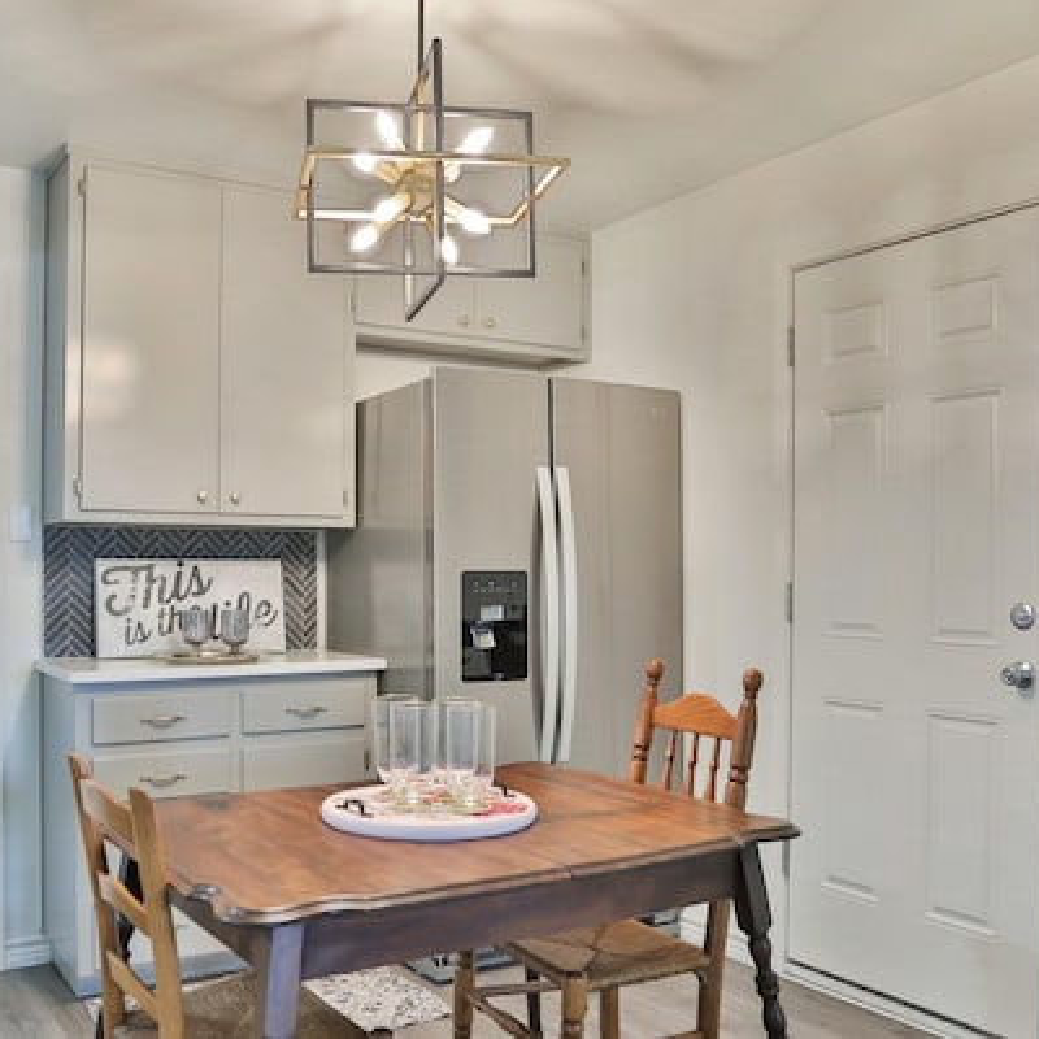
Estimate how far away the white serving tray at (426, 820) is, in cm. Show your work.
Opposite edges: (319, 812), (538, 815)
True size ≈ 36.8 cm
Size in pixels = √((538 - 319)² + (815 - 812)²) = 219 px
Focal length ≈ 1210 px
Depth = focal length · true size / size in pixels = 1210 · 36.8 / 219 = 203.3 cm
